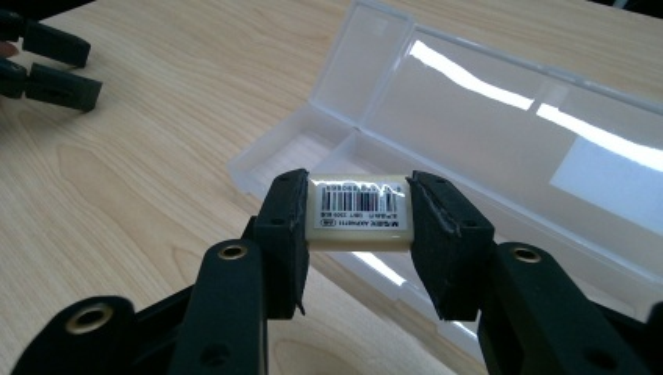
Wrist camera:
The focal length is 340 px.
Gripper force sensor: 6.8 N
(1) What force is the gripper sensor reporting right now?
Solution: 6.8 N
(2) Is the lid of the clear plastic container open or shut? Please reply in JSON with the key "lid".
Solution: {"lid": "open"}
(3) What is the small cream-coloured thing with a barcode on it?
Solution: It looks like an eraser.
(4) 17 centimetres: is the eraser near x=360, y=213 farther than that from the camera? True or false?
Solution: False
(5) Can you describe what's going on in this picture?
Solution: A black gripper is holding a small pale block with a barcode label above a light wood-grain table. Behind it sits a clear plastic case with its lid up, and part of another black gripper shows at the upper left.
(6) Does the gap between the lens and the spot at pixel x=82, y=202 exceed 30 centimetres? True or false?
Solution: False
